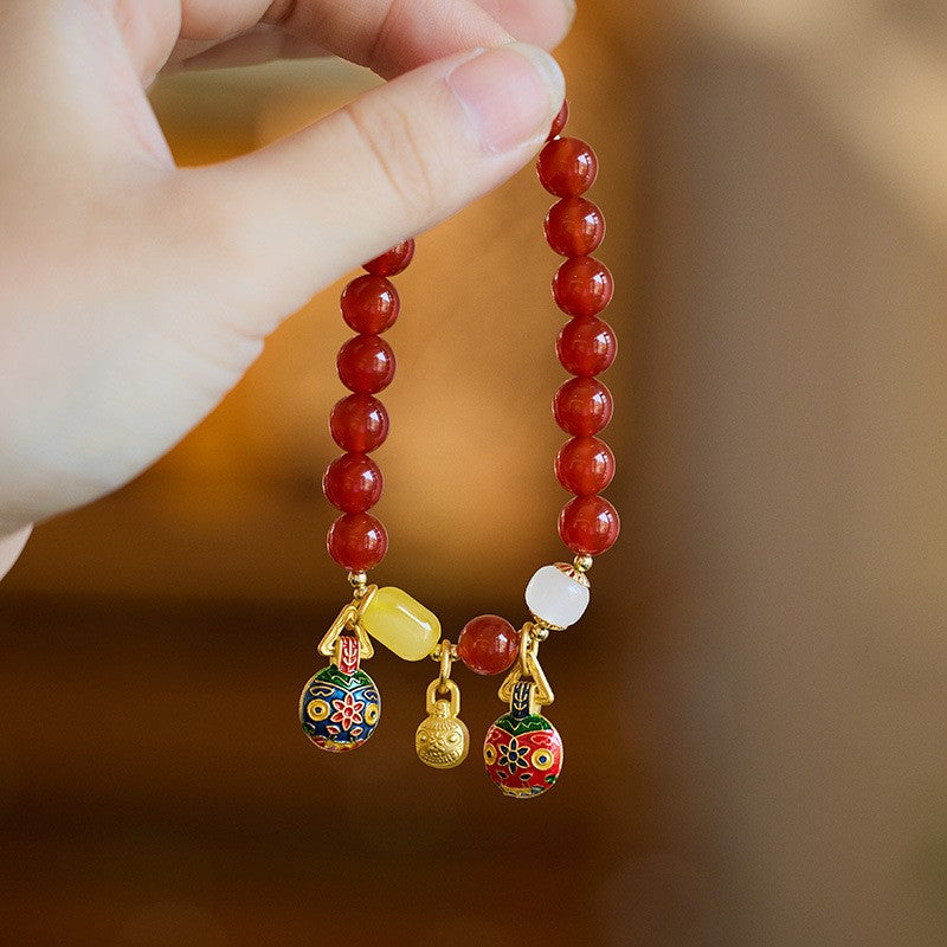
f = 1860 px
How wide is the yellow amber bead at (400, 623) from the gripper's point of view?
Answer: 0.7 centimeters.
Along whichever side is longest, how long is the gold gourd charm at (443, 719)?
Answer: 1.7 centimeters.
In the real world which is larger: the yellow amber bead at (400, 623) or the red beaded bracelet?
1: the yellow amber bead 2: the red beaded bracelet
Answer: 2: the red beaded bracelet
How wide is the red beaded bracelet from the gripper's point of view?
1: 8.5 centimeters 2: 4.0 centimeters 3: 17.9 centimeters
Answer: 2: 4.0 centimeters
